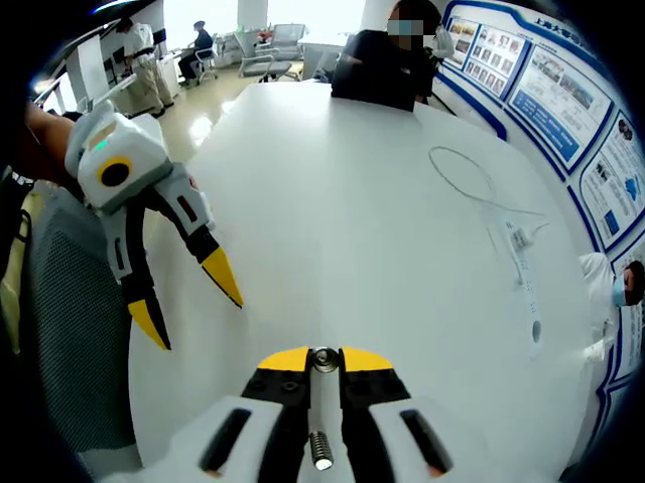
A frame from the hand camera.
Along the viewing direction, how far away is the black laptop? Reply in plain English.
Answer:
Approximately 41.1 centimetres.
